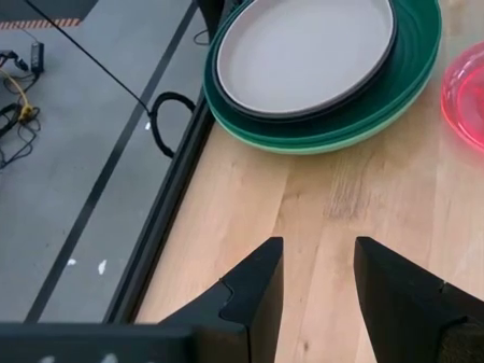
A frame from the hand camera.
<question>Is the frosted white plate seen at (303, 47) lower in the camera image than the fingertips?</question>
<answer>No</answer>
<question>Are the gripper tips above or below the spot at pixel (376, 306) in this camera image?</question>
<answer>Above</answer>
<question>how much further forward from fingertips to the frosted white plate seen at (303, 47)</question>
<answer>About 31.3 centimeters</answer>
